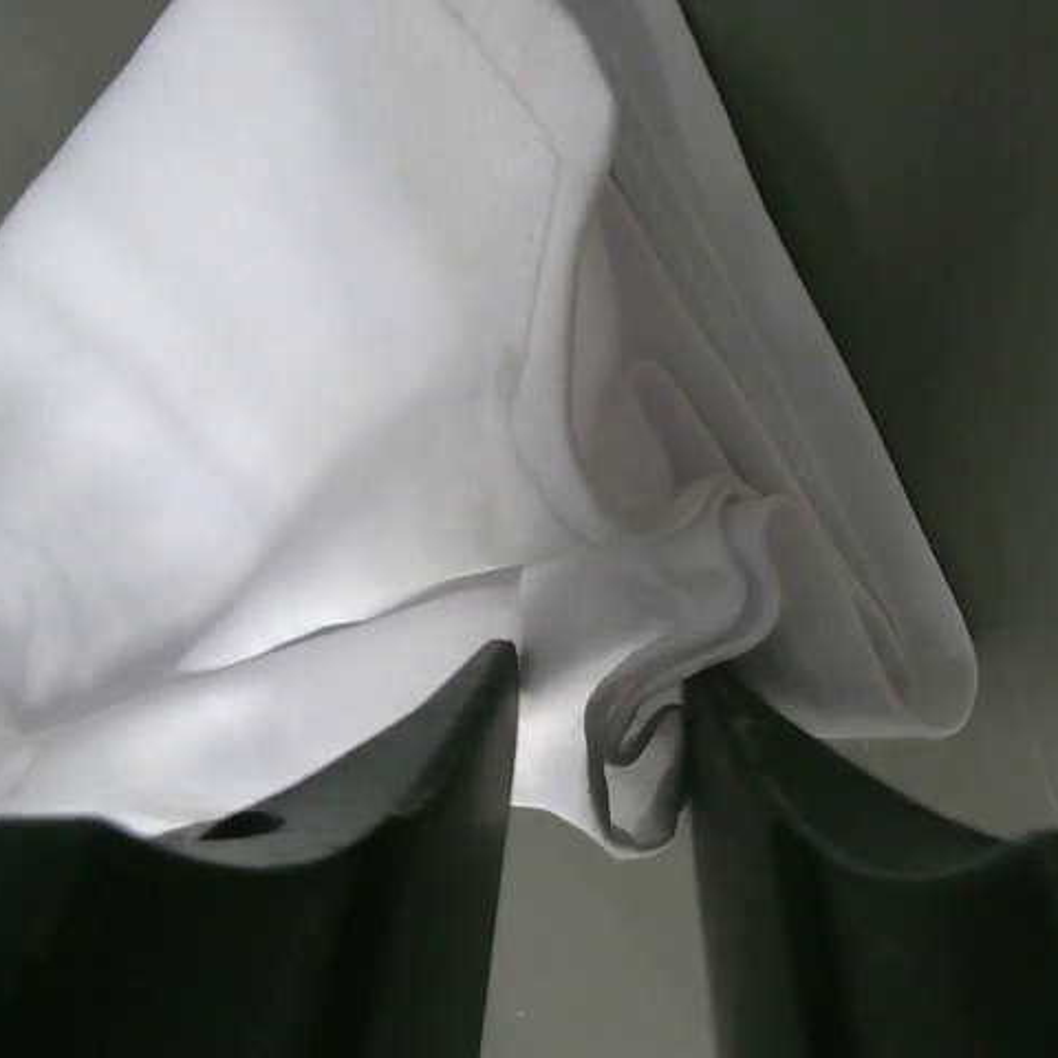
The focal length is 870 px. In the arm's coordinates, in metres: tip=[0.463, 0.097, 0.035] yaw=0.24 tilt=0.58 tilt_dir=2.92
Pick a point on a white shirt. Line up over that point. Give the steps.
White shirt: at (644, 664)
Spot straight below the gripper: (599, 653)
Offset right in the picture ≈ 0.015 m
Offset up in the picture ≈ 0.015 m
Picture right, in the arm's axes = (cos(yaw), sin(yaw)) = (cos(0.24), sin(0.24)) = (0.971, 0.238)
Picture up, in the arm's axes = (-sin(yaw), cos(yaw)) = (-0.238, 0.971)
Move = offset right * picture right + offset up * picture up = 0.015 * (0.971, 0.238) + 0.015 * (-0.238, 0.971) = (0.011, 0.018) m
Target = tip + move = (0.463, 0.097) + (0.011, 0.018) = (0.474, 0.115) m
Distance to move = sqrt(0.011^2 + 0.018^2) = 0.021 m
Lined up already (within 0.02 m)? 0.021 >= 0.02, so no
